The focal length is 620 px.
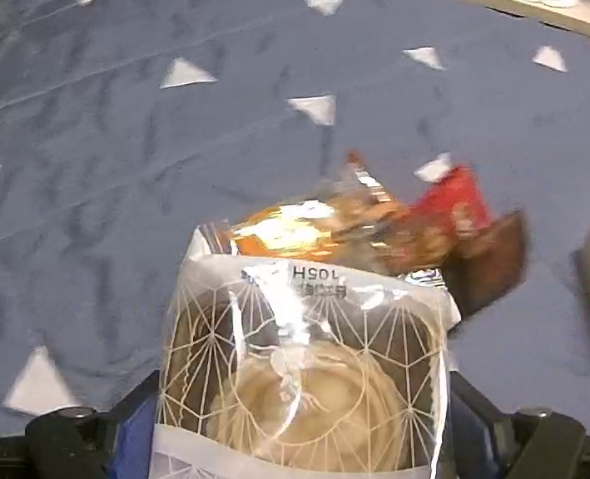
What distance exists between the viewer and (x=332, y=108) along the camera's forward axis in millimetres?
458

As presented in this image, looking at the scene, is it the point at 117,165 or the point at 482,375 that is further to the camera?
the point at 117,165

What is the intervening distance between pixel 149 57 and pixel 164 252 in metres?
0.18

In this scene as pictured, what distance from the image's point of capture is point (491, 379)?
340 millimetres

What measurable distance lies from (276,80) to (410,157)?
118mm

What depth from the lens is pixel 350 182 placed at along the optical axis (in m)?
0.38

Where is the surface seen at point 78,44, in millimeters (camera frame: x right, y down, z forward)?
(-168, -151, 447)

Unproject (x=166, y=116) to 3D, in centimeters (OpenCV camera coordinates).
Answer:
(-8.7, -8.3, 41.1)

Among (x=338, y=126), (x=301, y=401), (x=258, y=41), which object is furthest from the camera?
(x=258, y=41)

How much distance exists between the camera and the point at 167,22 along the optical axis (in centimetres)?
48.8

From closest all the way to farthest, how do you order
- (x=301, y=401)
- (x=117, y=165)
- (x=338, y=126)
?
(x=301, y=401) < (x=117, y=165) < (x=338, y=126)

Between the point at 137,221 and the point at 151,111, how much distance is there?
100 mm

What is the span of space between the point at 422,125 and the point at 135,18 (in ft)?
0.82

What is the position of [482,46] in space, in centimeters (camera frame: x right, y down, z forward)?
(18.6, -19.3, 57.8)

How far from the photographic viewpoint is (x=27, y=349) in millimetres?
281

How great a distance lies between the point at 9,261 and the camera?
1.017 feet

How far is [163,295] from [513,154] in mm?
304

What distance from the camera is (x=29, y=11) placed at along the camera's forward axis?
47.2cm

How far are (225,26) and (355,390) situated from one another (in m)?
0.43

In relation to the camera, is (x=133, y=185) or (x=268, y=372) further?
(x=133, y=185)

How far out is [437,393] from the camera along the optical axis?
0.12 meters

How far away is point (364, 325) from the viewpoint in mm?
131

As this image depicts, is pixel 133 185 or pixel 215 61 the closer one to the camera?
pixel 133 185
